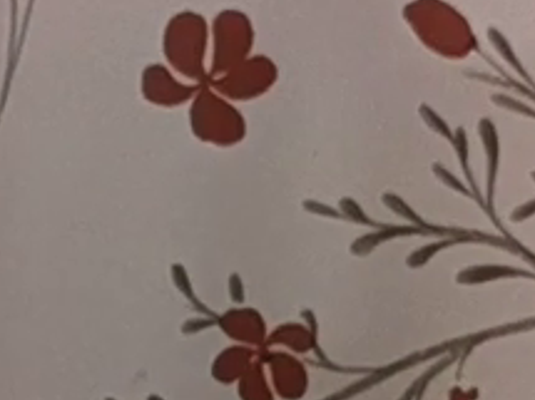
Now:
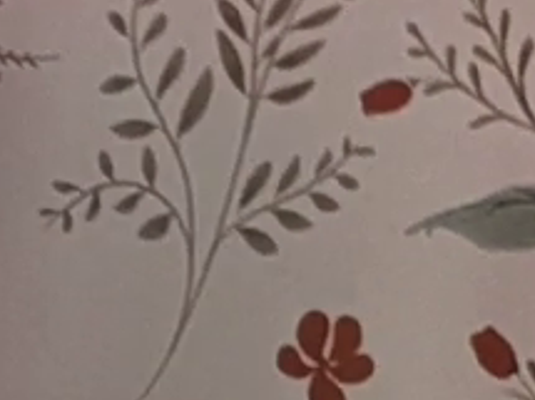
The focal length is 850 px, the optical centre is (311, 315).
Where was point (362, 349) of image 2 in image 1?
[255, 50]
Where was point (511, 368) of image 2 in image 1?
[467, 43]
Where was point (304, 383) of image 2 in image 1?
[184, 110]
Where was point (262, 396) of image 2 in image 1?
[129, 139]
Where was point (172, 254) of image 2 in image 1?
out of view
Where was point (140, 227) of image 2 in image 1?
out of view
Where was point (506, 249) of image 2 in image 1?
out of view
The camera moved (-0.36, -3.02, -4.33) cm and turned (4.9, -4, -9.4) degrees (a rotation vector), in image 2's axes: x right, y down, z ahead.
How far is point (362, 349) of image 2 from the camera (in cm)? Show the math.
Match in image 1: (255, 50)
Lens distortion: too large to triangulate
Depth ≈ 14.7 cm
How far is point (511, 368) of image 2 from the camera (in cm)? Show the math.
Match in image 1: (467, 43)
Lens distortion: too large to triangulate
Depth ≈ 14.4 cm
